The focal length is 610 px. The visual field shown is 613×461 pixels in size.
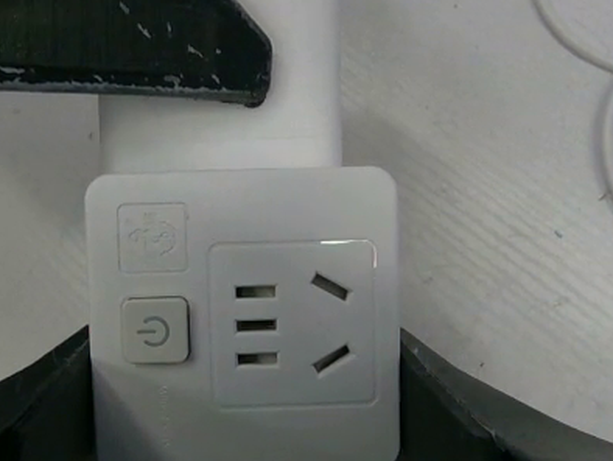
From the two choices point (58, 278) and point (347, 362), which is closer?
point (347, 362)

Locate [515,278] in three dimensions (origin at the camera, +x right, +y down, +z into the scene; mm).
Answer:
(68, 16, 205)

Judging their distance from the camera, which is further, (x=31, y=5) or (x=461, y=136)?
(x=461, y=136)

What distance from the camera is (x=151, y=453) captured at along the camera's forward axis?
11.1 centimetres

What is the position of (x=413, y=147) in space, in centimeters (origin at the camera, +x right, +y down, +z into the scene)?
(3.6, -2.8, 21.4)

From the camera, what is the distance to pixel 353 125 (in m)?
0.219

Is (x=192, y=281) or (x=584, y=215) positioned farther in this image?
(x=584, y=215)

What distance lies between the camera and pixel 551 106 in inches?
8.20

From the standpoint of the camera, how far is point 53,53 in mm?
106

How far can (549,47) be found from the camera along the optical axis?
0.210m

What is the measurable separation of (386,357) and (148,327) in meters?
0.045

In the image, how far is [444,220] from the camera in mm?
210

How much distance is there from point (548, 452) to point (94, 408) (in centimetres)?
8.0

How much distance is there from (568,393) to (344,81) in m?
0.127

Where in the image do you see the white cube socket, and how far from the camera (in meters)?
[151, 424], 0.111 meters

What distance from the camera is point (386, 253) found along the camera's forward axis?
11.6cm

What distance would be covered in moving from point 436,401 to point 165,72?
2.97 inches

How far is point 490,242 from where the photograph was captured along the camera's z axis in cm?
20.7
